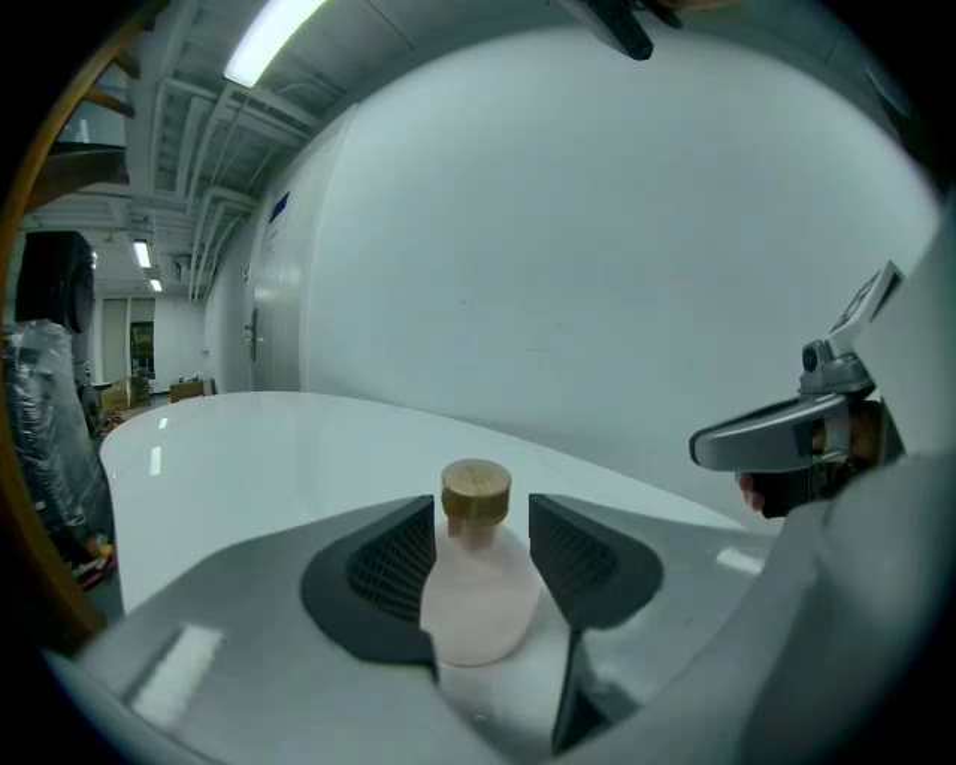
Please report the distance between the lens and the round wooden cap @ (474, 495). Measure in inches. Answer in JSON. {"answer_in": 2.6}
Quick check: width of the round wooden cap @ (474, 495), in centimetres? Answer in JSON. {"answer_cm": 2.2}
